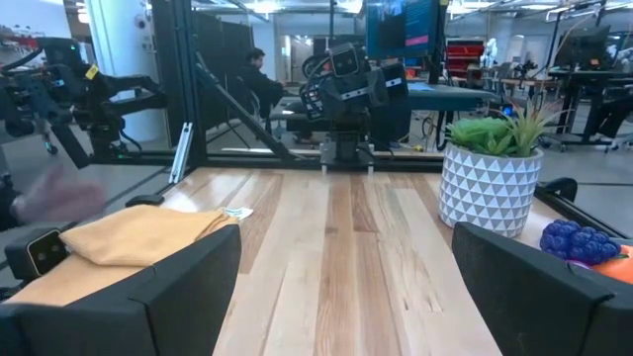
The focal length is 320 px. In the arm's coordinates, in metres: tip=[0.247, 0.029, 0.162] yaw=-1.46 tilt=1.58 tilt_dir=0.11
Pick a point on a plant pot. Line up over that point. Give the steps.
Plant pot: pixel (489, 183)
Going straight down, the gripper lands: below the picture
Gap right in the picture ~ 0.228 m
Gap up in the picture ~ 0.316 m
Picture right, in the arm's axes = (cos(yaw), sin(yaw)) = (cos(-1.46), sin(-1.46)) = (0.111, -0.994)
Picture up, in the arm's axes = (-sin(yaw), cos(yaw)) = (0.994, 0.111)
Move = gap right * picture right + gap up * picture up = 0.228 * (0.111, -0.994) + 0.316 * (0.994, 0.111) = (0.339, -0.192) m
Goal = tip + move = (0.247, 0.029) + (0.339, -0.192) = (0.586, -0.163) m
Length of the move = sqrt(0.339**2 + (-0.192)**2) = 0.390 m
Lined up already (within 0.02 m)? 0.390 >= 0.02, so no
